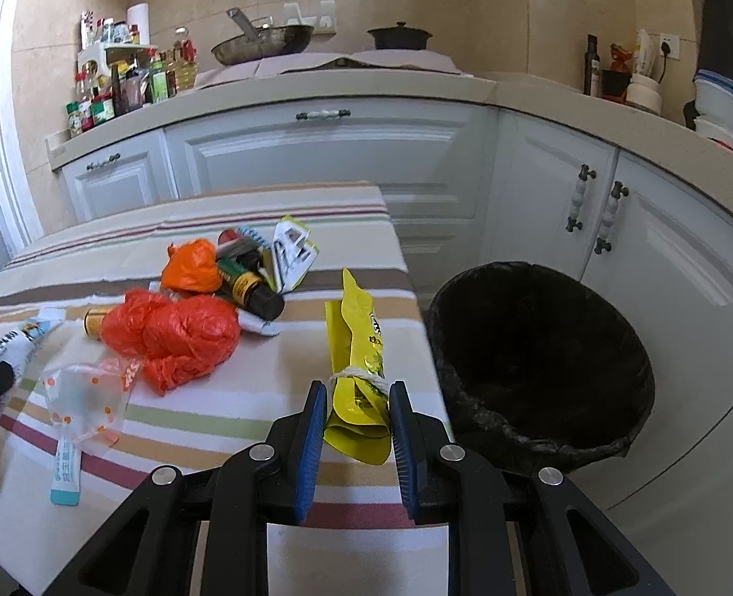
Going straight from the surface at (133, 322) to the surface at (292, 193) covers 31.9 centimetres.
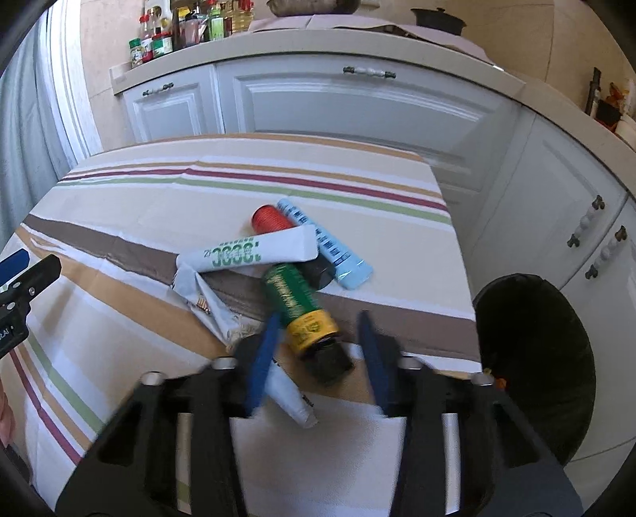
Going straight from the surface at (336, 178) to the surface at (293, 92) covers 43.0 centimetres.
